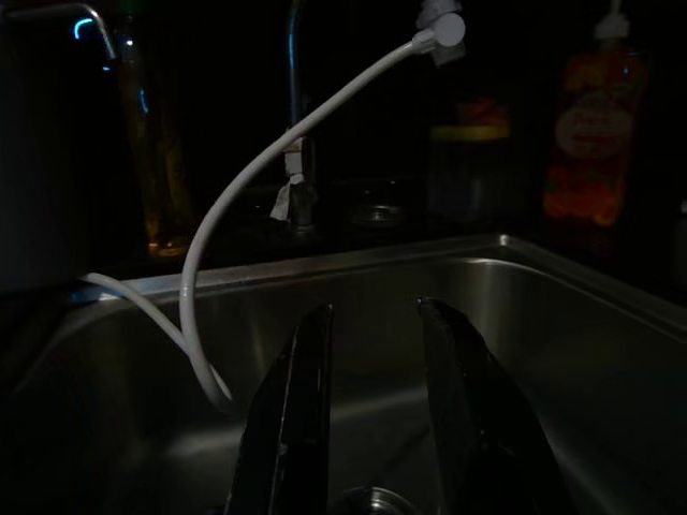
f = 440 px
How far does the point at [639, 105] lie from the point of view of this shot in centimetres? approx. 48.1 cm
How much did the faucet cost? I can't tell the faucet's price from the photo.
Quick one: depth of the point at [458, 403] in centimetres? approx. 7.5 cm
I want to know how far the point at [458, 403] is from the point at [385, 227]. Measure in centimetres. approx. 48.0 cm
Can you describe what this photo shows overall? A dimly lit metal sink is seen from above two dark gripper fingers, with a white hose looping over its left side. Behind the sink are a faucet, some bottles and a container with a yellow band. Much of the background is too dark to make out.
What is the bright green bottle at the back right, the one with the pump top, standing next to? The bottle at the back right is orange-red, not green, and it stands behind the sink near a container with a yellow band.
Kindly provide the distance between the point at [595, 203] and the white hose located at [217, 208]. Measure in centimetres. approx. 44.0 cm
